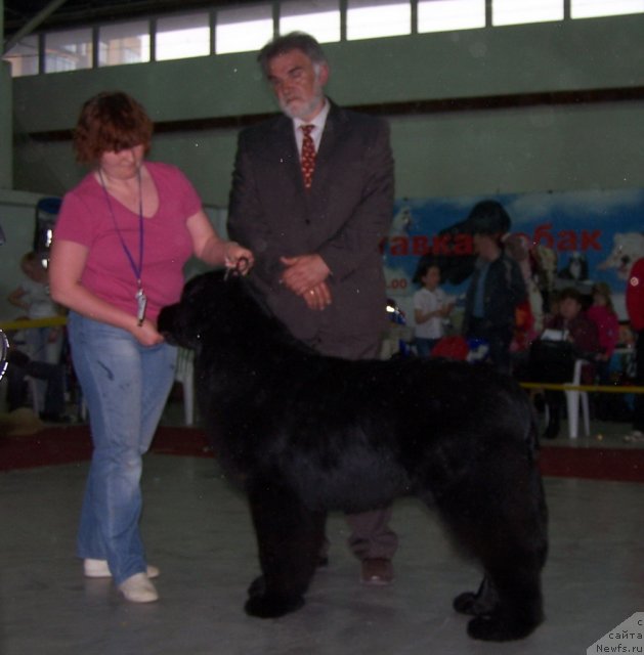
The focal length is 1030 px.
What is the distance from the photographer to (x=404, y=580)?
144 inches

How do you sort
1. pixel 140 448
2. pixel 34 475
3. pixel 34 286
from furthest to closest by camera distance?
pixel 34 286, pixel 34 475, pixel 140 448

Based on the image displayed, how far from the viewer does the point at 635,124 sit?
45.8 ft

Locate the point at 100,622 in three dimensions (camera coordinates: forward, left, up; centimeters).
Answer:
(312, 67, -89)

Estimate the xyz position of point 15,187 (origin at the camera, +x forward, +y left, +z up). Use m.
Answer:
(14.88, 4.41, 2.01)

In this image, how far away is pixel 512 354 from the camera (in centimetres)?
1002

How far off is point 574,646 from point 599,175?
12.0 meters

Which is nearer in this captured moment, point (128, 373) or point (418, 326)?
point (128, 373)

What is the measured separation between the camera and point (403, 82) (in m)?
15.3

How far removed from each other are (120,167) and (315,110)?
2.40 feet

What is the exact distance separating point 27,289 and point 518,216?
5.61 meters

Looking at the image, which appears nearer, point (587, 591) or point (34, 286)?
point (587, 591)

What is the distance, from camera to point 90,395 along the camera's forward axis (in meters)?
3.37

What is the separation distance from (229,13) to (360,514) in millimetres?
14686

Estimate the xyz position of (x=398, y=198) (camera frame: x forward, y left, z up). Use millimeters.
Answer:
(13930, -1035, 1746)

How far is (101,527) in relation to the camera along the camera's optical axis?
3.40 m

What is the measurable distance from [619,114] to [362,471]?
1227cm

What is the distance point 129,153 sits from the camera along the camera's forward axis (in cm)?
330

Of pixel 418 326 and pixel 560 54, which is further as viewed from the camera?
pixel 560 54

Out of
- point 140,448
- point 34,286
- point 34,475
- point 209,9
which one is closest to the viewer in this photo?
point 140,448

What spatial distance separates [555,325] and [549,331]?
0.25 ft

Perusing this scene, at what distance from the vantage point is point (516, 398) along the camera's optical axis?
2.88 meters

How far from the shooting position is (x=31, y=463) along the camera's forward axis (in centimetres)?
689
